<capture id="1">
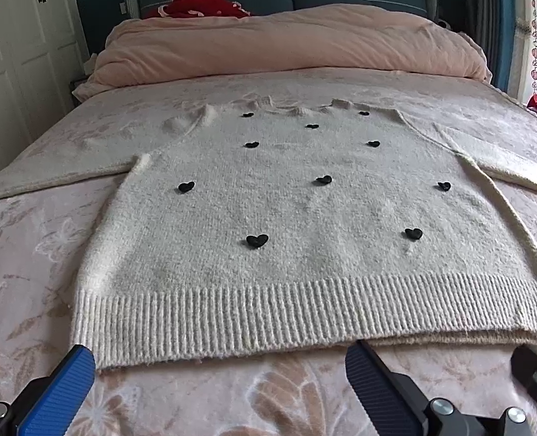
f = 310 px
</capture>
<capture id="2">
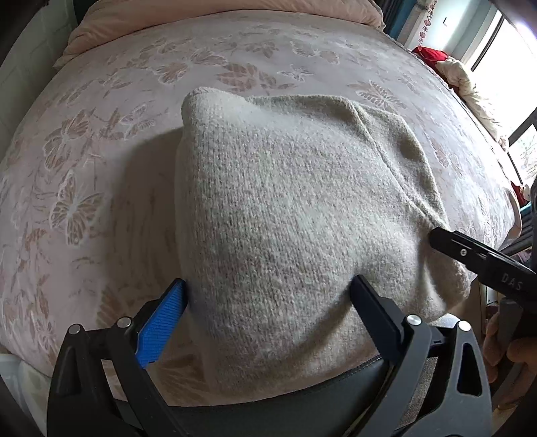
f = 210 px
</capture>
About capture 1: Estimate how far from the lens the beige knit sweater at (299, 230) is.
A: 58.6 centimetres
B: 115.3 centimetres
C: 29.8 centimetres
C
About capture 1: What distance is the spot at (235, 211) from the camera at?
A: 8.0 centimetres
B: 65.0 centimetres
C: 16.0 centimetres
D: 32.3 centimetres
D
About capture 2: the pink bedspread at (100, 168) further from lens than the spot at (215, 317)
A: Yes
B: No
A
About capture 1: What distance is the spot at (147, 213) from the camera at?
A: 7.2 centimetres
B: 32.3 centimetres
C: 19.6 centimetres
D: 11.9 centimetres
B
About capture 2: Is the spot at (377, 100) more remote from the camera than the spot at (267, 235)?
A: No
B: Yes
B
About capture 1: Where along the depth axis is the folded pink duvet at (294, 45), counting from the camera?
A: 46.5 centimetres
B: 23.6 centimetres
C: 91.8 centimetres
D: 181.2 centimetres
C
